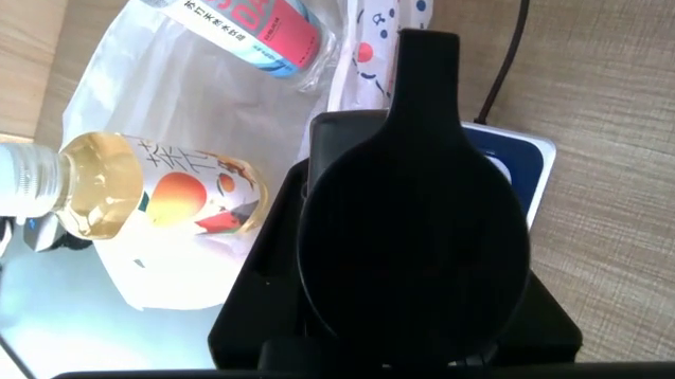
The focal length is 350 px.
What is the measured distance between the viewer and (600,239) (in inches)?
8.31

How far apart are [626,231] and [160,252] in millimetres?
316

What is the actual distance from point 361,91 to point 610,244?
17.7cm

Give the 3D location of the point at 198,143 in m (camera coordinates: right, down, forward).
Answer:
(-0.143, -0.048, 0.354)

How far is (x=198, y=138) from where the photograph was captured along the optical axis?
0.353 metres

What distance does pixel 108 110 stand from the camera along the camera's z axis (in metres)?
0.282

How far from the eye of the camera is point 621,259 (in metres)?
0.206

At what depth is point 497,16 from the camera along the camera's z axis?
0.796 ft

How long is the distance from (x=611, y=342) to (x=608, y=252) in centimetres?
5.4

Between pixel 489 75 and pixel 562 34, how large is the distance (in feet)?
0.160

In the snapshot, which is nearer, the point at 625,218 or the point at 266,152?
the point at 625,218

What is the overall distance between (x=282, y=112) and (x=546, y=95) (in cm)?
21.1

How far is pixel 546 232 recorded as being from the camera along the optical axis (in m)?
0.224

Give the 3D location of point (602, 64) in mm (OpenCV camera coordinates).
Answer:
(165, -78, 213)

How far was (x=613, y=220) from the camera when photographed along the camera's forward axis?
0.683ft

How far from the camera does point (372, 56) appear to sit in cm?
20.0

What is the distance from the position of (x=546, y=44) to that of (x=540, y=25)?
0.046 ft

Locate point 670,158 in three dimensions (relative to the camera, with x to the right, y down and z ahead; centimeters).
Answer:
(19.1, -1.8, 19.7)

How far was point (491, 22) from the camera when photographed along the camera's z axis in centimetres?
24.4

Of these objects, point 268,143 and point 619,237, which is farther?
point 268,143

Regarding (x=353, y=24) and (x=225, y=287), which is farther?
(x=225, y=287)
